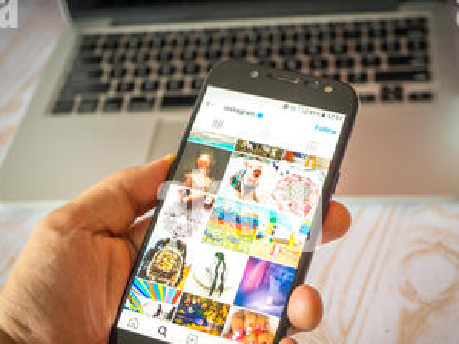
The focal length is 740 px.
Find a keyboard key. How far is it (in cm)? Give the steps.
Position in the image: (402, 76)
Endpoints: (375, 76), (429, 76)
Span in the image = 429 - 375 = 54 px
Real span: about 3.5 cm
Distance = focal length * real span / span in the image = 740 * 3.5 / 54 = 48.0 cm
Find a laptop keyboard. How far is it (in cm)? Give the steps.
Position in the image: (266, 45)
Endpoints: (66, 76), (429, 51)
Span in the image = sqrt((429 - 66)^2 + (76 - 51)^2) = 364 px
Real span: about 25.1 cm
Distance = focal length * real span / span in the image = 740 * 25.1 / 364 = 51.0 cm
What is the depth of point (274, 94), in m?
0.415
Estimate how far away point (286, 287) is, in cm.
38.8
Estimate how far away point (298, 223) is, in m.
0.398
